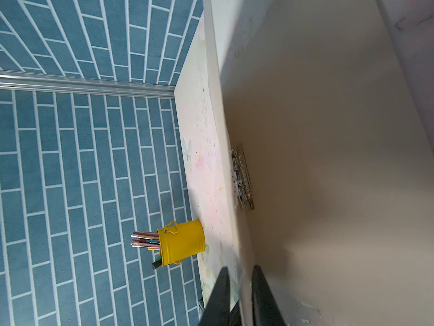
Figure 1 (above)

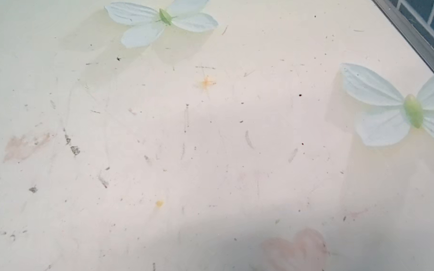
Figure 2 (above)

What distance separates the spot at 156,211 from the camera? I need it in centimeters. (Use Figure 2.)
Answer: 20.0 centimeters
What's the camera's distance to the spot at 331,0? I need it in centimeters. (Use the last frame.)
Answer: 31.8 centimeters
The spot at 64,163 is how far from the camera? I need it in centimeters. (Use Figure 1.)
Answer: 58.9 centimeters
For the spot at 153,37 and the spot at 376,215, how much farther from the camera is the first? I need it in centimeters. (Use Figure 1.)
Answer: 36.3 centimeters
